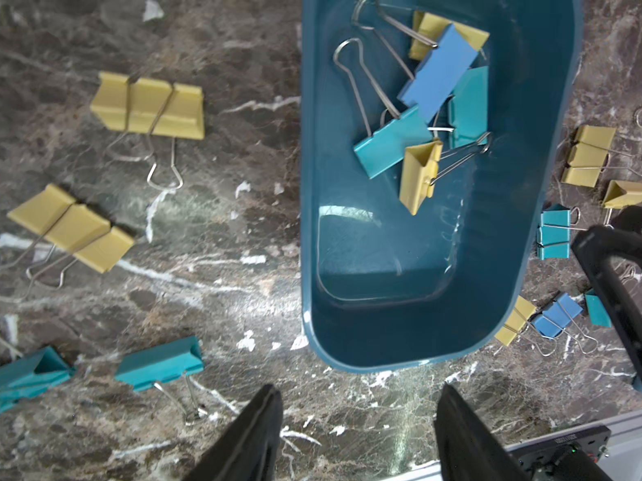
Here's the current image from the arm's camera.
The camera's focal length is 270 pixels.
Question: If this photo were flipped top to bottom, would the yellow binder clip at x=63, y=223 appear to the left or right of the blue clip at x=446, y=62?
Answer: left

Question: If paint floods the photo upward from the bottom, does the yellow binder clip at x=63, y=223 stay clear of it longer than the teal clip at x=381, y=150?
Answer: no

Question: Looking through the camera, which side of the yellow binder clip at x=63, y=223 does the blue clip at x=446, y=62 sit on, left or right?
Answer: right

